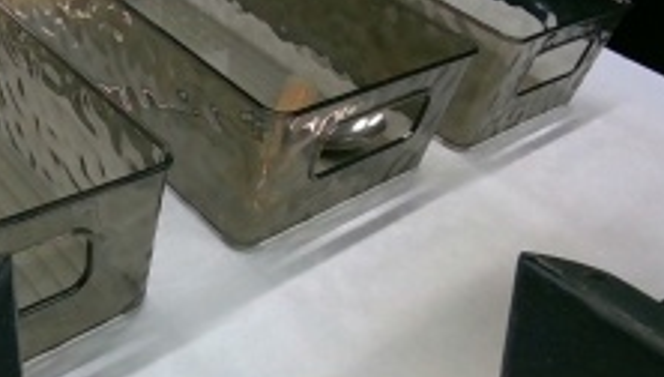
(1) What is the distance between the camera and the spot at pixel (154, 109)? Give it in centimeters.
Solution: Roughly 31.0cm
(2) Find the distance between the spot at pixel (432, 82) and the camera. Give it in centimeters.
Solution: Roughly 33.8cm
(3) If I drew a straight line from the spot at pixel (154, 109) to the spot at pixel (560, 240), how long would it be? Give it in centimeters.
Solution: Roughly 23.3cm
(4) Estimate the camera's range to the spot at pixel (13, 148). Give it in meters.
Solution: Roughly 0.309m
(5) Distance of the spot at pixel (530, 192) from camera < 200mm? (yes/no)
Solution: No
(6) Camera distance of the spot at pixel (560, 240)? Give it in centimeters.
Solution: Roughly 38.4cm
